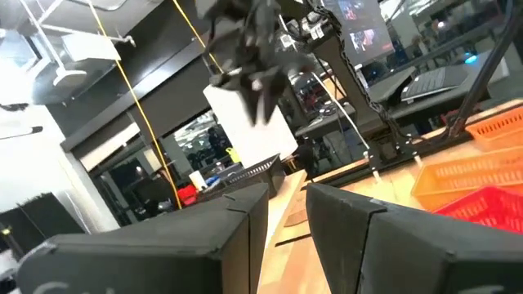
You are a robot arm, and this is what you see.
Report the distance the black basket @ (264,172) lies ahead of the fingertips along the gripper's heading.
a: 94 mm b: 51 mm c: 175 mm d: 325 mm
d
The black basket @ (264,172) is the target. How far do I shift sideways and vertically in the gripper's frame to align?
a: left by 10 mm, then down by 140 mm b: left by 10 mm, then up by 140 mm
a
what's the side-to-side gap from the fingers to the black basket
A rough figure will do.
left by 10 mm
